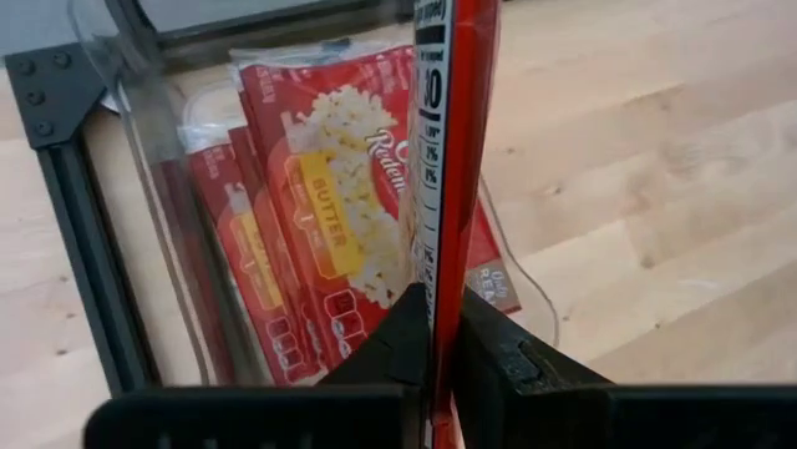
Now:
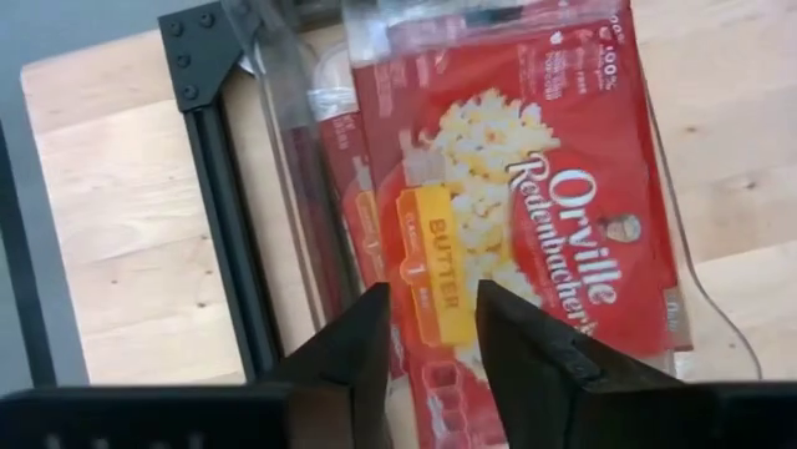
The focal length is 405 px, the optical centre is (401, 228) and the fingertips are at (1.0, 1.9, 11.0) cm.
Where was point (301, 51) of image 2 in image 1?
[169, 91]
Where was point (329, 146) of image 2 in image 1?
[200, 178]
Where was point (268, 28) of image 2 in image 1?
[131, 67]
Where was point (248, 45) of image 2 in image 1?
[111, 84]
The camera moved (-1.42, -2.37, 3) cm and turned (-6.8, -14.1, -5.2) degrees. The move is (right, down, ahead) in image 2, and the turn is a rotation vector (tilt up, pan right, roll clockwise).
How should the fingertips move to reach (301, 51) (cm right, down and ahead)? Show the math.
Same point in image 1: (169, 91)
Lens distortion: small
Corrected for the turn = (169, 91) rotated by (6.8, 14.1, 5.2) degrees = (294, 36)
Parallax in y = 36 - 51 = -15 px
Pixels from centre = 36 - 228 = -192 px
Depth = (focal length × move down - pixels from centre × move ahead) / parallax = (405 × (-2.37) - (-192) × 3) / (-15) = (-959.85 - (-576)) / (-15) = -383.85 / (-15) = 25.6 cm
Right of the camera = (x - centre x) × depth / focal length = (301 - 401) × 25.6 / 405 = -6.3 cm
Down from the camera = (y - centre y) × depth / focal length = (51 - 228) × 25.6 / 405 = -11.2 cm
From the fingertips = (right, down, depth) - fingertips = (-6.3, -11.2, 25.6) - (1.0, 1.9, 11.0) = (-7.3, -13.1, 14.6) cm
Between the fingers? no
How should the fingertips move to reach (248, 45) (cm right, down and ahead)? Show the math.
Same point in image 1: (111, 84)
Lens distortion: small
Corrected for the turn = (111, 84) rotated by (6.8, 14.1, 5.2) degrees = (246, 30)
Parallax in y = 30 - 45 = -15 px
Pixels from centre = 30 - 228 = -198 px
Depth = (focal length × move down - pixels from centre × move ahead) / parallax = (405 × (-2.37) - (-198) × 3) / (-15) = (-959.85 - (-594)) / (-15) = -365.85 / (-15) = 24.4 cm
Right of the camera = (x - centre x) × depth / focal length = (248 - 401) × 24.4 / 405 = -9.2 cm
Down from the camera = (y - centre y) × depth / focal length = (45 - 228) × 24.4 / 405 = -11.0 cm
From the fingertips = (right, down, depth) - fingertips = (-9.2, -11.0, 24.4) - (1.0, 1.9, 11.0) = (-10.2, -12.9, 13.4) cm
Between the fingers? no
